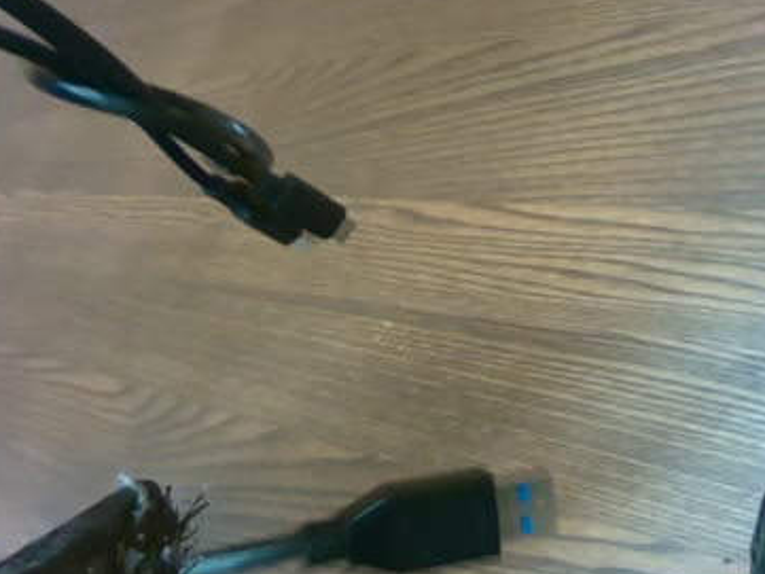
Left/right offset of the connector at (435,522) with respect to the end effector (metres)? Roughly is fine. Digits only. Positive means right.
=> -0.02
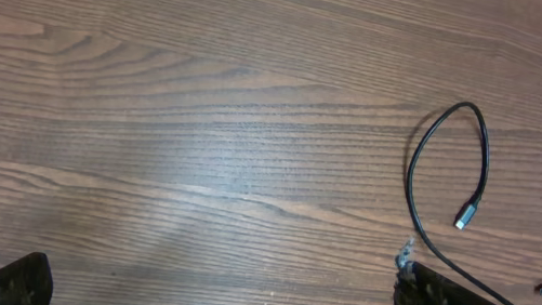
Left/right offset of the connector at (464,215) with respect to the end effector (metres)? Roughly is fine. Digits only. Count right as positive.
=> 0.24
